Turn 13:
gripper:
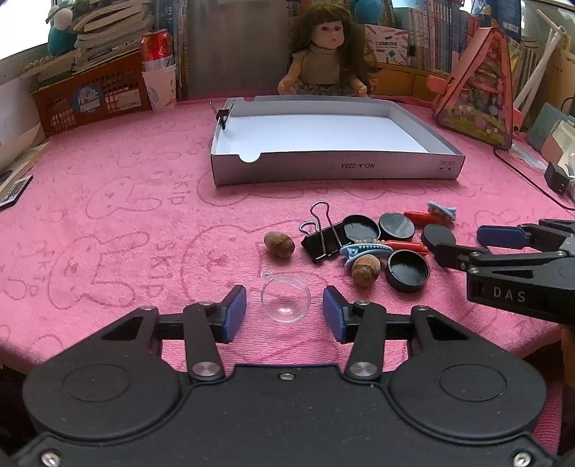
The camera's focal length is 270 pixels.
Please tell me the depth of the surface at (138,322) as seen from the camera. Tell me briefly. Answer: Somewhere near 8.5 centimetres.
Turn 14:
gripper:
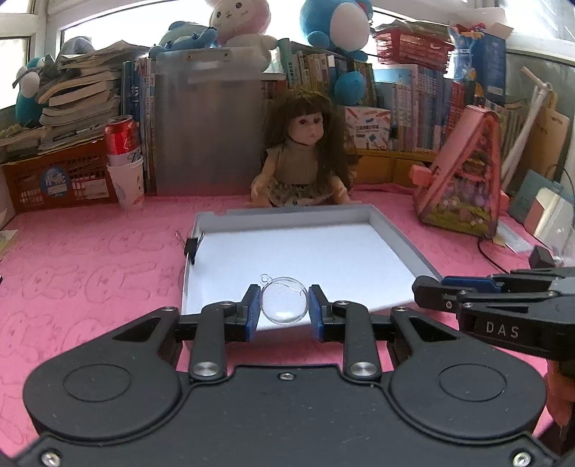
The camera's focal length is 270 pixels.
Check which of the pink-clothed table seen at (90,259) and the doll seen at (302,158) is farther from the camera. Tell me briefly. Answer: The doll is further away.
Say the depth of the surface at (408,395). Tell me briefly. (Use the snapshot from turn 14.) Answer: I'd estimate 4.7 centimetres.
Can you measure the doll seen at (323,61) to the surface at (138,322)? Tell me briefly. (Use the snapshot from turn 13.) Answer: Looks like 53.9 centimetres.
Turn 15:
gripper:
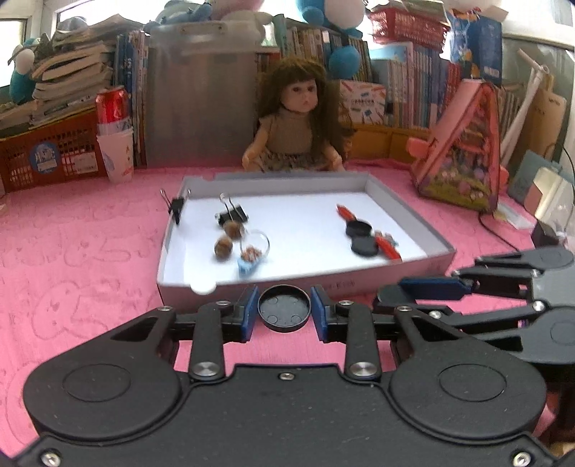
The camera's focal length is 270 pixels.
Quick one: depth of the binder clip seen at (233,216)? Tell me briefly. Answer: Roughly 32.2 centimetres from the viewpoint.
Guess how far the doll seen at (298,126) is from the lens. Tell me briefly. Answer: It's roughly 46.1 centimetres from the lens.
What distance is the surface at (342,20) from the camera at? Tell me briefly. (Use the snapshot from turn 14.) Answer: 46.3 centimetres, roughly.
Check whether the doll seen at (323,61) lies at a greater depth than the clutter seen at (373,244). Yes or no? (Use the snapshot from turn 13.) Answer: yes
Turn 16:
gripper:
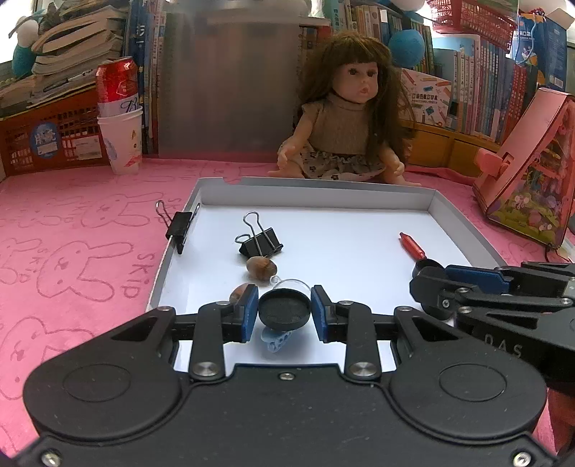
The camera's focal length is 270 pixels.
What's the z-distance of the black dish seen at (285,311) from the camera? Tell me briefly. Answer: 15.0 centimetres or so.
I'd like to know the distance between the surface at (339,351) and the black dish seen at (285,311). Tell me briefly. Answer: Best guess: 5.0 centimetres.
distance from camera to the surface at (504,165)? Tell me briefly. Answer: Looks like 31.0 centimetres.
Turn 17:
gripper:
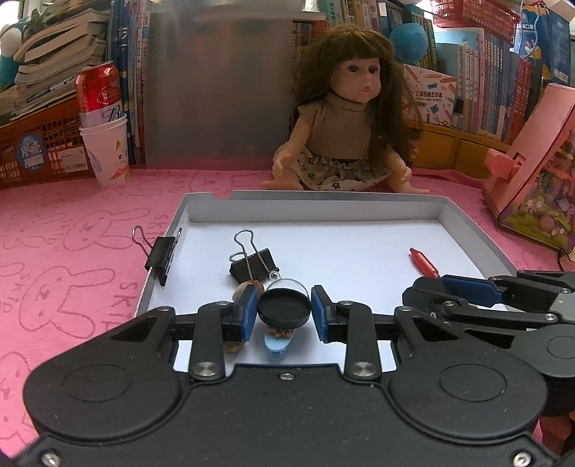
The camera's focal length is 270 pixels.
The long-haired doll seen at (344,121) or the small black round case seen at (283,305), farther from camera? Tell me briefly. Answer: That would be the long-haired doll.
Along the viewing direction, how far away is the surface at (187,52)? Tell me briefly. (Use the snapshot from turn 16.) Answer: The camera is 34.5 centimetres from the surface at (187,52).
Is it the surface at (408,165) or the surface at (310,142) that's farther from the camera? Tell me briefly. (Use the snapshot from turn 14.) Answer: The surface at (408,165).
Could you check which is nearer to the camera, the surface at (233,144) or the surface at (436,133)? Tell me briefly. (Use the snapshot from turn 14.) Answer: Pretty sure it's the surface at (233,144).
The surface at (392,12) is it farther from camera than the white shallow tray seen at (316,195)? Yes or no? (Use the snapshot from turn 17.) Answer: yes
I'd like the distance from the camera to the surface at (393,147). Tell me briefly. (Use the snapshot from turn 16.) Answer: 36.5 centimetres or so.
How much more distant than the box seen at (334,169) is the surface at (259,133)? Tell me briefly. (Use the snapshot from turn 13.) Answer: Something like 9.5 centimetres.
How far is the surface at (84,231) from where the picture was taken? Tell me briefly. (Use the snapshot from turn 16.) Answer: 23.6 centimetres.
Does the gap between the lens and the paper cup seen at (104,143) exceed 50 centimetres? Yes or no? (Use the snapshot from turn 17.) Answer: no
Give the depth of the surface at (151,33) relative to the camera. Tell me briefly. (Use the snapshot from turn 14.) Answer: I'd estimate 50.5 centimetres.
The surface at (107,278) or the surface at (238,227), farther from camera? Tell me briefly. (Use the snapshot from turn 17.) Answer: The surface at (238,227) is further.
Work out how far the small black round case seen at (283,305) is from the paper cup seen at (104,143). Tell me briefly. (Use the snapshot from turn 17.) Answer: Just about 32.5 centimetres.
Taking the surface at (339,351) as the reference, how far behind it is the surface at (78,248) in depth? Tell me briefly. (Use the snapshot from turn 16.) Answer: Roughly 5.1 centimetres farther from the camera.
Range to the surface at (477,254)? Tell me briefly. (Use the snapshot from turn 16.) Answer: I'd estimate 23.6 centimetres.
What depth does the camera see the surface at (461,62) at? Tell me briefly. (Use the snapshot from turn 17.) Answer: Somewhere near 34.3 centimetres.
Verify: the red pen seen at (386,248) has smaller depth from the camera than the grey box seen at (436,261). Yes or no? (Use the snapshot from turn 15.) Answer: no
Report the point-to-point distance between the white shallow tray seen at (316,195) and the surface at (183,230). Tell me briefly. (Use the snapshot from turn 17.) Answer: Around 13.3 centimetres.
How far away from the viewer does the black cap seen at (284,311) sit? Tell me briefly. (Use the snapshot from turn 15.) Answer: About 14.7 centimetres.
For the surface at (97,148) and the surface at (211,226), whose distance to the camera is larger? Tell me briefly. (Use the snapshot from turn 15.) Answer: That's the surface at (97,148).
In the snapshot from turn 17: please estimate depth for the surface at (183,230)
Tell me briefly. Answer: Around 23.1 centimetres.
